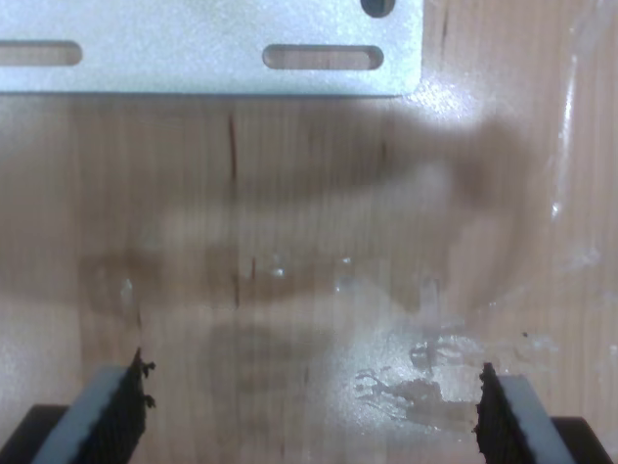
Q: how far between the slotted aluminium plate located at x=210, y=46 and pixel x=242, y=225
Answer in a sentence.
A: The distance of the slotted aluminium plate located at x=210, y=46 from pixel x=242, y=225 is about 1.9 inches.
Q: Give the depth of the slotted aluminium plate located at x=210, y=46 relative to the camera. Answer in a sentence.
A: Seen from the camera, the slotted aluminium plate located at x=210, y=46 lies at a depth of 6.0 inches.
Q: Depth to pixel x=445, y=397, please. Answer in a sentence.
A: From where the picture was taken, pixel x=445, y=397 is about 7.1 inches away.
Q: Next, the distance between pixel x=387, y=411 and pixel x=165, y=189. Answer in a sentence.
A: Pixel x=387, y=411 and pixel x=165, y=189 are 3.6 inches apart.
